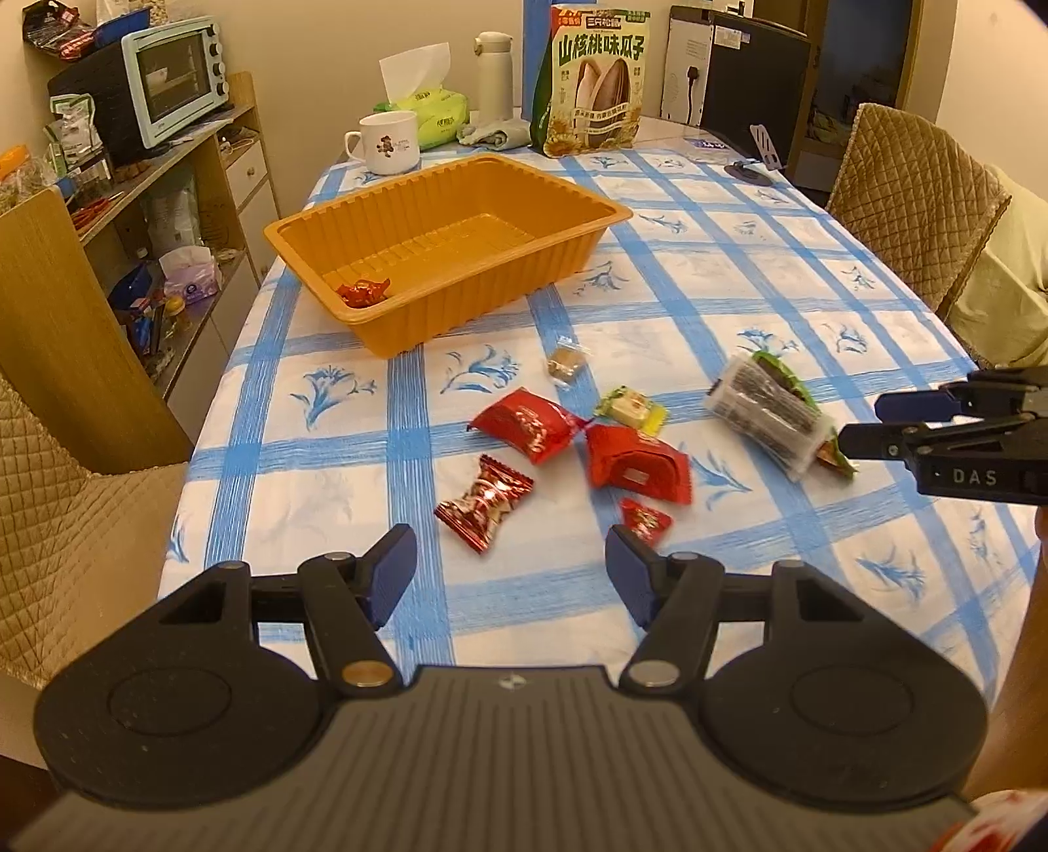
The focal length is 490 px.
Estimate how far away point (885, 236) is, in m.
0.803
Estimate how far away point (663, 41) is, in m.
1.075
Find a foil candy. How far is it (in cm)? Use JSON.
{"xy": [483, 503], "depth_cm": 25.9}
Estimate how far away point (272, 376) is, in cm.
35.2
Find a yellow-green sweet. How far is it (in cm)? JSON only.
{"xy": [631, 408], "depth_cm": 31.4}
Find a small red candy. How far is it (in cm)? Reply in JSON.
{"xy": [646, 520], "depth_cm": 25.1}
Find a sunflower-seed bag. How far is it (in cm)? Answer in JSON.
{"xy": [593, 79], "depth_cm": 59.7}
